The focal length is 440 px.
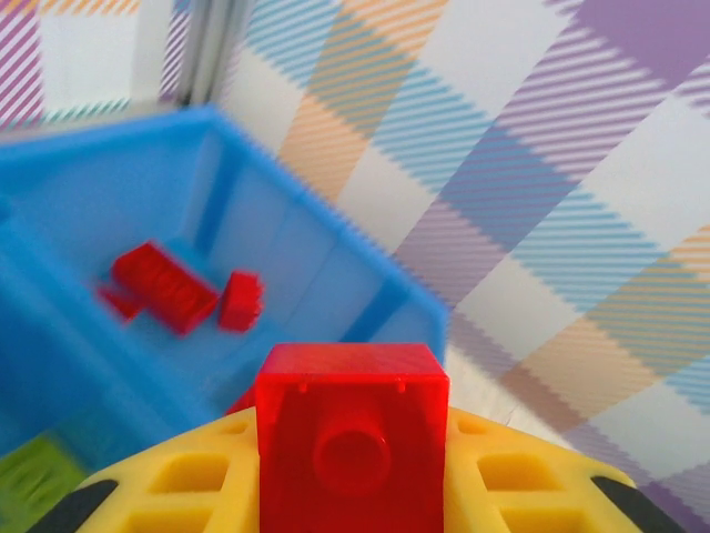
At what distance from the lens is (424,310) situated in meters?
0.26

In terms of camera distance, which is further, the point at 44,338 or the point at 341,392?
the point at 44,338

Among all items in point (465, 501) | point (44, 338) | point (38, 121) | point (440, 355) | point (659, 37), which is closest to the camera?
point (465, 501)

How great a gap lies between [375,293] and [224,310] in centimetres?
10.5

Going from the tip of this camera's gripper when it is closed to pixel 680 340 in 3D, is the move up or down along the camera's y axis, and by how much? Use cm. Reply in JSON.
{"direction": "down", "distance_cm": 2.7}

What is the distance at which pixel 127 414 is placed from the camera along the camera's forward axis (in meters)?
0.15

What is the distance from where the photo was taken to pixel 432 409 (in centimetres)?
6.9

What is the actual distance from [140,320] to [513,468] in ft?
0.88

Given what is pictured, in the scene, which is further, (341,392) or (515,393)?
(515,393)

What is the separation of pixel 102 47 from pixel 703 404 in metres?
0.62

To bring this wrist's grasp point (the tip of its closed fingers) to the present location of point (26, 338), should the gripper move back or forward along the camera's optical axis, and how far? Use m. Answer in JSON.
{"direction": "forward", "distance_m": 0.073}

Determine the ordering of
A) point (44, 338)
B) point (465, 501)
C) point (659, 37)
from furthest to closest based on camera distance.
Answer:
point (659, 37) > point (44, 338) > point (465, 501)

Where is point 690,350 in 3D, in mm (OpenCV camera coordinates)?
(293, 71, 370)

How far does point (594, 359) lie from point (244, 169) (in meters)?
0.37

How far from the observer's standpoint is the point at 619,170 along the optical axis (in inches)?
13.43

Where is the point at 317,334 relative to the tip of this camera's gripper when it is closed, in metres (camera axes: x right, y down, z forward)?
(-0.023, 0.012, 0.217)

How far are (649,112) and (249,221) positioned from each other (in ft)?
0.99

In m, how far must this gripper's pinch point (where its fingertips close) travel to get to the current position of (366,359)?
0.03

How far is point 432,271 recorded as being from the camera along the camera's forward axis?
18.41 inches

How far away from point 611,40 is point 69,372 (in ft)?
1.26

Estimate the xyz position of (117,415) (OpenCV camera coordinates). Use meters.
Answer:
(-0.079, 0.051, 0.148)

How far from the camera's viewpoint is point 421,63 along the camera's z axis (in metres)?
0.38

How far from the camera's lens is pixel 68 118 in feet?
1.32

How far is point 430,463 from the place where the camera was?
6.9cm

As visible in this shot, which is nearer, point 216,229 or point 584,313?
point 216,229

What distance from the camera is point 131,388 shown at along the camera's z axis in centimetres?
15.0

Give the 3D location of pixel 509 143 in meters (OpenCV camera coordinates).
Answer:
(0.139, -0.107, 0.374)
